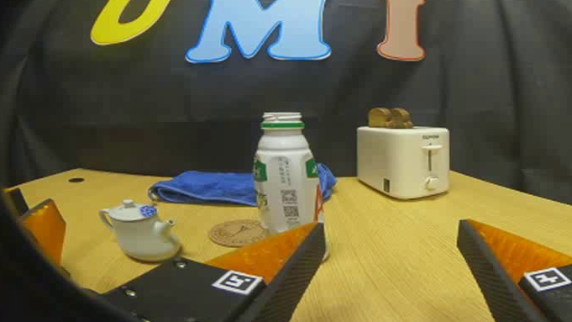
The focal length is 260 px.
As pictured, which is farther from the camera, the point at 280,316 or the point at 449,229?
the point at 449,229

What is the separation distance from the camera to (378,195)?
471mm

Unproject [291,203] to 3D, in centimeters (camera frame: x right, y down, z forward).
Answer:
(0.4, 4.5, 23.5)

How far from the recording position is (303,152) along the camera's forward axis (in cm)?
23.4

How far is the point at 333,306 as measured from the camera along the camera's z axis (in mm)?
180

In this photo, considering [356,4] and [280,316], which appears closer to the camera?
[280,316]

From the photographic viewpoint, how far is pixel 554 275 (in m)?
0.04

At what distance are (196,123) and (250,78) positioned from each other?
0.19 metres

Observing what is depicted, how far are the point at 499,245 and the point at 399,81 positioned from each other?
0.64m

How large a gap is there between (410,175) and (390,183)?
40 mm

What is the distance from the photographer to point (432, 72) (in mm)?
601

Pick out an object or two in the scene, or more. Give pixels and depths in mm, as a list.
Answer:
- white toaster (403,161): 419 mm
- table (414,290): 182 mm
- coaster (238,232): 337 mm
- bottle (285,176): 229 mm

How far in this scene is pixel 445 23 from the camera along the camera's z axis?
557 millimetres

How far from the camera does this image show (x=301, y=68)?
592 mm

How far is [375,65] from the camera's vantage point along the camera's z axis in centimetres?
59.5

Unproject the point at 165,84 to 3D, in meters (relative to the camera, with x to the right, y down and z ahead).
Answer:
(-0.359, -0.215, 0.600)

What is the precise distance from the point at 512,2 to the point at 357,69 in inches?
23.47

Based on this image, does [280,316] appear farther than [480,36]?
No
